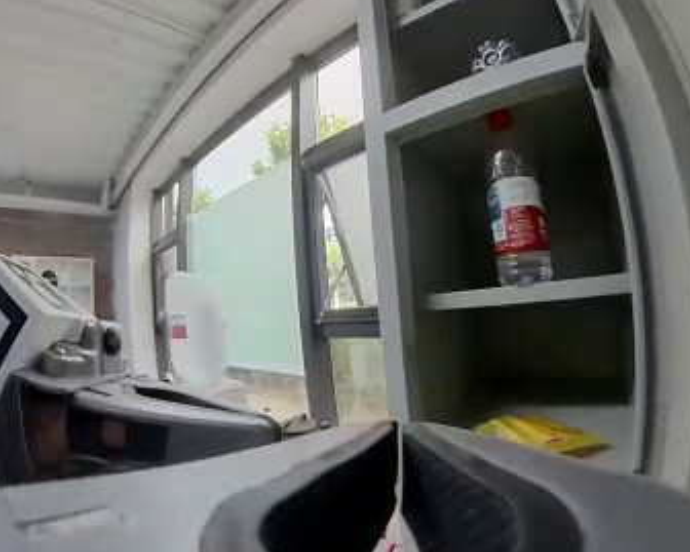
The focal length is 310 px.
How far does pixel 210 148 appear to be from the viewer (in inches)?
100.05

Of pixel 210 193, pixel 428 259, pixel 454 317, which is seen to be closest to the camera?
pixel 428 259

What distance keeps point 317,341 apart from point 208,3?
6.889 feet

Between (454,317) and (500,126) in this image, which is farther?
(454,317)

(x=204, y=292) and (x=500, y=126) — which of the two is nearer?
(x=500, y=126)

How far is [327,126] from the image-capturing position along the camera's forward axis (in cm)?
163.7

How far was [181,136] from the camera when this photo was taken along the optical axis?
8.115 ft

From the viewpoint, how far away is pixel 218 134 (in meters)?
2.43

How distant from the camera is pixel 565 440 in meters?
0.28

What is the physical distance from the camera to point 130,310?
316.7cm

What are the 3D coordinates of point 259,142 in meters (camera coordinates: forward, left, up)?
(2.036, 0.601, 0.907)

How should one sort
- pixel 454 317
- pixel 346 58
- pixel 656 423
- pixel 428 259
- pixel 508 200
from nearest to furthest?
1. pixel 656 423
2. pixel 508 200
3. pixel 428 259
4. pixel 454 317
5. pixel 346 58

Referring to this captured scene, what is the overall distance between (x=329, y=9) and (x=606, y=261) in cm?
172.9

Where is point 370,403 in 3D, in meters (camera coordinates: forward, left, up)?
(1.490, -0.117, -0.636)

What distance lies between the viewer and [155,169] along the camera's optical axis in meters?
3.00

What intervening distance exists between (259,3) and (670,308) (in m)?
2.05

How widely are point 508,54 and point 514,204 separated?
0.18 metres

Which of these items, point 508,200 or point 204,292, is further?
point 204,292

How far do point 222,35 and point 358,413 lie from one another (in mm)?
2310

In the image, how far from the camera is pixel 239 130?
224.3cm

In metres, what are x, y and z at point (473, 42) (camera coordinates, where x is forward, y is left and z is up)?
(0.435, -0.212, 0.413)

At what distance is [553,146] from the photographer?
17.02 inches

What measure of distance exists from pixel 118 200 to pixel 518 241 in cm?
465.6
